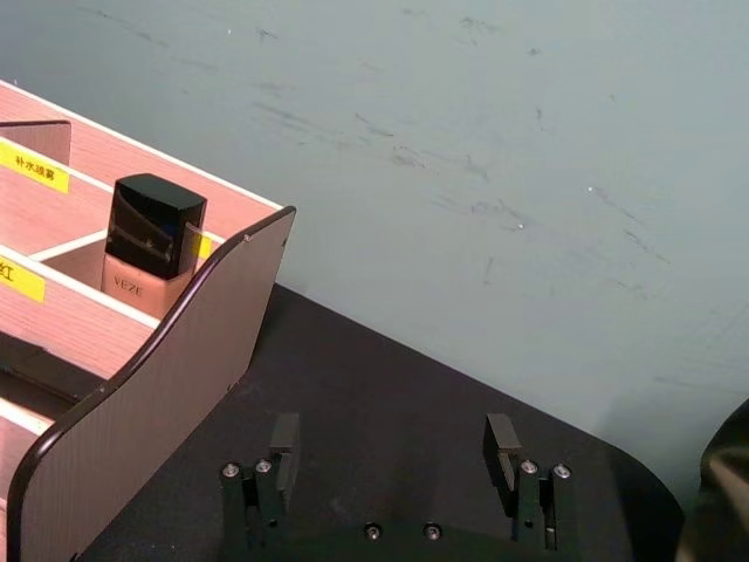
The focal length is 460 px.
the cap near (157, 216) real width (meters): 0.040
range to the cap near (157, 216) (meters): 0.219
